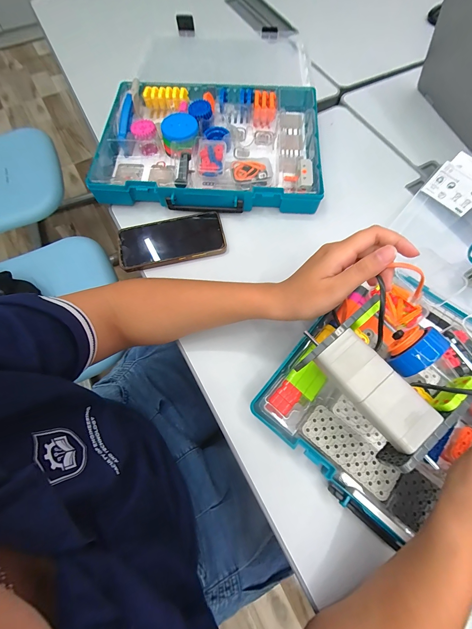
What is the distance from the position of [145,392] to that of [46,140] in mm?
827

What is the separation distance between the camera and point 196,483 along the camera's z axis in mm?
424

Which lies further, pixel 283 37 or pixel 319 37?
pixel 319 37

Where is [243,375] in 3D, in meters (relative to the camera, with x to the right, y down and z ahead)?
(0.009, 0.080, 0.356)

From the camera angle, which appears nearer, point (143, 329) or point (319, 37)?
point (143, 329)

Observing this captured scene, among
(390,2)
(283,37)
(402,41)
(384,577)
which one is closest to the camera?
(384,577)

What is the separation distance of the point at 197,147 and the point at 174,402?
1.420 ft

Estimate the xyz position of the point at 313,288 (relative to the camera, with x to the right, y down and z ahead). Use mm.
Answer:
(75, -25, 263)

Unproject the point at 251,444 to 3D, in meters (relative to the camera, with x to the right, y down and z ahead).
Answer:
(0.019, 0.159, 0.331)

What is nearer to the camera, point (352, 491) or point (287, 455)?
point (352, 491)

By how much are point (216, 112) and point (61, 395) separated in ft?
1.648

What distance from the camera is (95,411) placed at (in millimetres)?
290

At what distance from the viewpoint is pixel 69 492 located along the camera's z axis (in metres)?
0.199

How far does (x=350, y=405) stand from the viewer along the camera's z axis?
0.988ft

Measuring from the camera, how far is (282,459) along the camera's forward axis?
0.322 m

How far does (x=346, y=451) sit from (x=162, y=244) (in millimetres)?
363

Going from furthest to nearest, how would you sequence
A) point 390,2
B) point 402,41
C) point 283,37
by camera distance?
1. point 402,41
2. point 390,2
3. point 283,37

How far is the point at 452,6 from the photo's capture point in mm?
399

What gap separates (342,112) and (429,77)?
16.4cm

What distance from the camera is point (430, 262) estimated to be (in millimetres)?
417

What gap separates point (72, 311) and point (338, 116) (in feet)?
1.845

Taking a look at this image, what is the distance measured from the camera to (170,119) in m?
0.451

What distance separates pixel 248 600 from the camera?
0.411 metres
